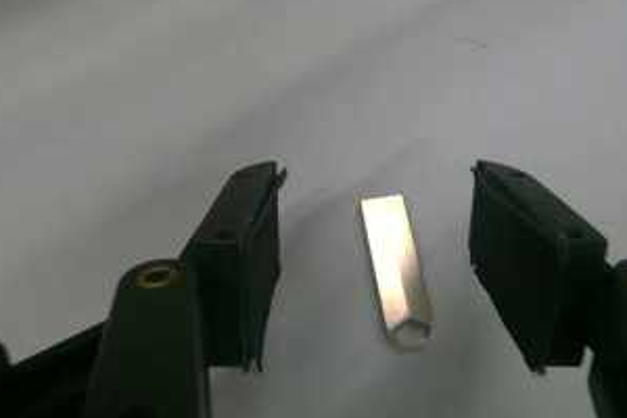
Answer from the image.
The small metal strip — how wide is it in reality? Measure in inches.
0.4

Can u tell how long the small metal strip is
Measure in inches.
1.6

